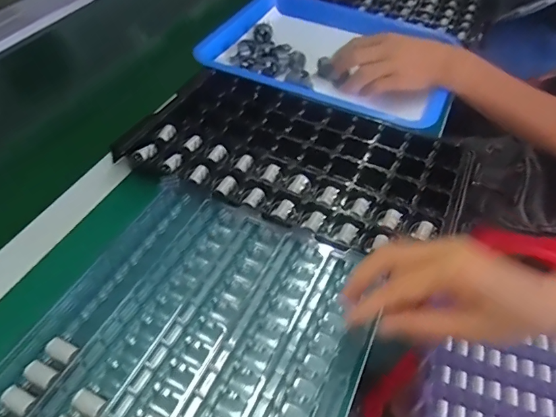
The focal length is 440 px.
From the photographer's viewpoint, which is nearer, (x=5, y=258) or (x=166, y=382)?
(x=166, y=382)

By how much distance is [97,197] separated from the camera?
44.0 cm

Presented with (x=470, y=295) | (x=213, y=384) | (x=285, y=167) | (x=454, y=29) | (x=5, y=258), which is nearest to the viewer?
(x=470, y=295)

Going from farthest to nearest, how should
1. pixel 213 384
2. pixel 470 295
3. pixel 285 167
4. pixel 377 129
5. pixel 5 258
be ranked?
pixel 377 129
pixel 285 167
pixel 5 258
pixel 213 384
pixel 470 295

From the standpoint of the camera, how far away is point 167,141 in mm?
483

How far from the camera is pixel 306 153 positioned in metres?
0.475

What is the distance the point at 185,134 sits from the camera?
1.606 ft

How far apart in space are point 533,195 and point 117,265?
649 millimetres

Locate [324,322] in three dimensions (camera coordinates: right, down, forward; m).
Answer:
(0.038, 0.091, 0.351)

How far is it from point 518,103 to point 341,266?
359 mm

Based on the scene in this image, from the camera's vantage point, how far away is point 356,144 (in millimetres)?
500

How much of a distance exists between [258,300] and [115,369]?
0.119m

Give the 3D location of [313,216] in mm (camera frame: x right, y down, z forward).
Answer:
(34, 8, 420)

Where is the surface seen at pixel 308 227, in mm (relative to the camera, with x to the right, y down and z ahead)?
(29, 18, 419)

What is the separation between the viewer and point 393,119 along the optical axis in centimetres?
51.2

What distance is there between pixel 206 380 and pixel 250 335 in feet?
0.160

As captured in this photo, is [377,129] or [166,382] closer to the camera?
[166,382]

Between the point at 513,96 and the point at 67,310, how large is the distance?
1.844ft

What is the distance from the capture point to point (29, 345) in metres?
0.324

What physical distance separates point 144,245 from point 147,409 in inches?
5.61

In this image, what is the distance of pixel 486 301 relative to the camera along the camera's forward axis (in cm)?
28.2

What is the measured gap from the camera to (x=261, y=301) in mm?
364

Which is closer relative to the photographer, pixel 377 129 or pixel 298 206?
pixel 298 206
